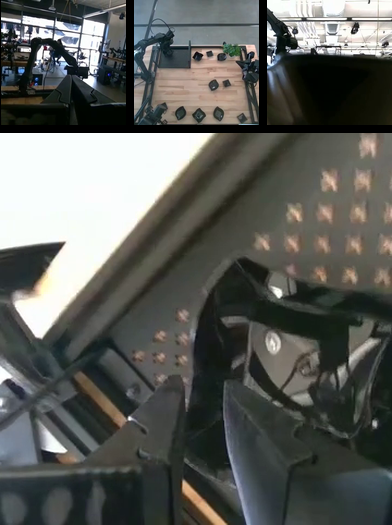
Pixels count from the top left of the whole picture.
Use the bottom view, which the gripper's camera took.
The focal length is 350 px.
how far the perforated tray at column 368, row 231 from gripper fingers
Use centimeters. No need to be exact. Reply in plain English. The perforated tray at column 368, row 231 is located 9 centimeters from the end effector's fingertips.
